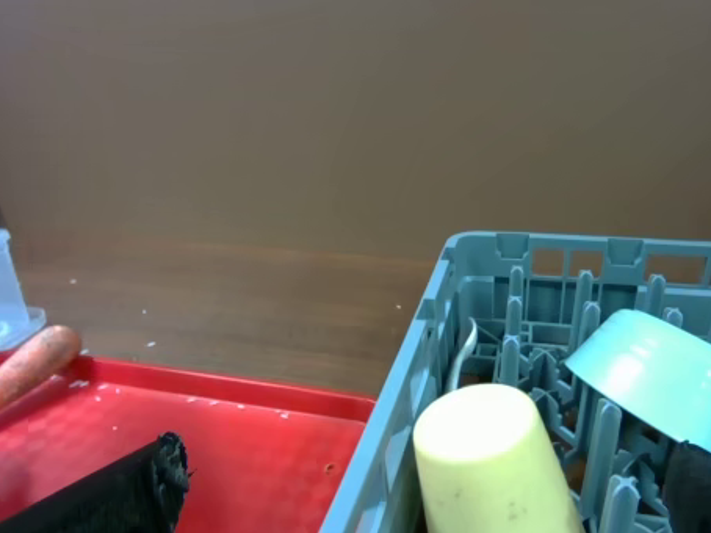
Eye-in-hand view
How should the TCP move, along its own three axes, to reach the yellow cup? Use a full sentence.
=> I can touch the yellow cup with my fingertips by moving 2.9 cm to the right, 9.4 cm down and 7.8 cm forward.
